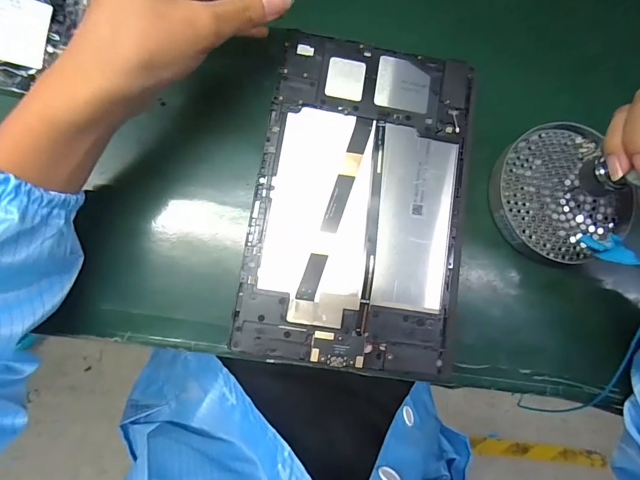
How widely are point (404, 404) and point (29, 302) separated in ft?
1.13

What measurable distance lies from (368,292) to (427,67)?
18.0cm

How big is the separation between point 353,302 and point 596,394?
210 mm

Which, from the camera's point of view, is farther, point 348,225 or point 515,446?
point 515,446

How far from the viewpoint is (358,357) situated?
250 mm

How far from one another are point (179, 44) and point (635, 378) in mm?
392

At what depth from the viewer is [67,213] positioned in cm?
23.5

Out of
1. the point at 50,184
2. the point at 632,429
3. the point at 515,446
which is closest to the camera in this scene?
the point at 50,184

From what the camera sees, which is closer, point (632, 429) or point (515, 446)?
point (632, 429)

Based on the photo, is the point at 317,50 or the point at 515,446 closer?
the point at 317,50

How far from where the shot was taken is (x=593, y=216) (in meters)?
0.28

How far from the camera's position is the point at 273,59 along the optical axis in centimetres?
27.7

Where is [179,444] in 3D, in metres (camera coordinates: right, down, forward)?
(-0.115, 0.170, 0.312)

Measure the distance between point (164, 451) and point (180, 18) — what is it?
30.6 centimetres

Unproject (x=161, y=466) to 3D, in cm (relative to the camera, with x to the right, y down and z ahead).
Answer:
(-11.6, 16.8, 27.9)

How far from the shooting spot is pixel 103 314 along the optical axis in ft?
0.92

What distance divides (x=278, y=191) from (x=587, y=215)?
25.2 centimetres

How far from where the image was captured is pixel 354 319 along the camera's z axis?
253 millimetres

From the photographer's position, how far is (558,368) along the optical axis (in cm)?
28.5

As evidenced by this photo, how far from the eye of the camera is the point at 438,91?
0.905 feet

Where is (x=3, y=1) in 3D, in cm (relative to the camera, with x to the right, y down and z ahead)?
(-22.3, -17.0, 27.7)

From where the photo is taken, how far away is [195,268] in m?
0.29

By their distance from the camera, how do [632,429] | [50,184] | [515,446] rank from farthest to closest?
[515,446] → [632,429] → [50,184]
